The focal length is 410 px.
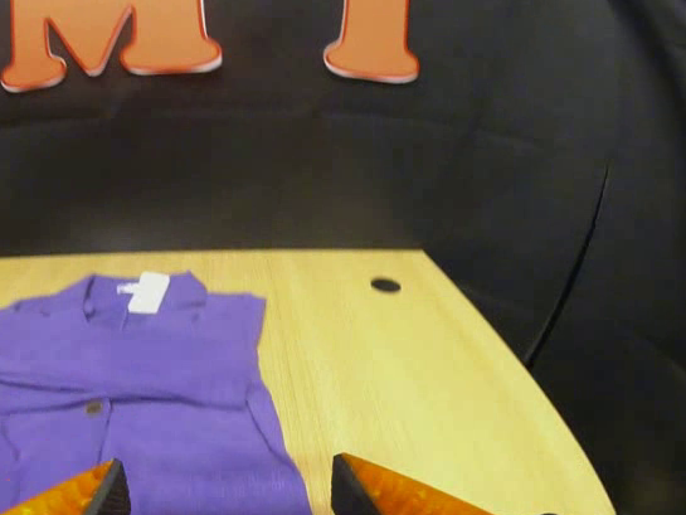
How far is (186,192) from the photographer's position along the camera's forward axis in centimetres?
65.2

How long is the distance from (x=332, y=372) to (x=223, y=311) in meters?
0.193

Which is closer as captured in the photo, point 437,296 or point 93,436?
point 93,436

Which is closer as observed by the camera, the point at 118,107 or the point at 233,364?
the point at 233,364

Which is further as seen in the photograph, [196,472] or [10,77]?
[10,77]

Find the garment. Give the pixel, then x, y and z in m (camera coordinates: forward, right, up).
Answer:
(150,441), at (0.309, -0.170, -0.195)

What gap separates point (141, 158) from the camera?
58.8cm

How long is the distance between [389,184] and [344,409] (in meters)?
0.476

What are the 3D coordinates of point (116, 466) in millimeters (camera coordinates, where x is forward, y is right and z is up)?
(112, -78, -87)

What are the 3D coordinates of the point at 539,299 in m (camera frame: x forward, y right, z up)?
(0.929, 0.503, -0.097)

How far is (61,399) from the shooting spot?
31.4cm

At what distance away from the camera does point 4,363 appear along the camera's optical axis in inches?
13.08

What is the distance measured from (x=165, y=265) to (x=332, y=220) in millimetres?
326

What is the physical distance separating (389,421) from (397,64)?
0.584 m

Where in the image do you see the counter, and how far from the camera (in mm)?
(413, 392), 461 mm

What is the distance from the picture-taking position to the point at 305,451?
35.1 cm

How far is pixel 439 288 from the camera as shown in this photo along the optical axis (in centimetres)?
74.0

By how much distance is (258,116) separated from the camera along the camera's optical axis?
1.979 feet

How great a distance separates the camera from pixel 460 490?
1.073 ft
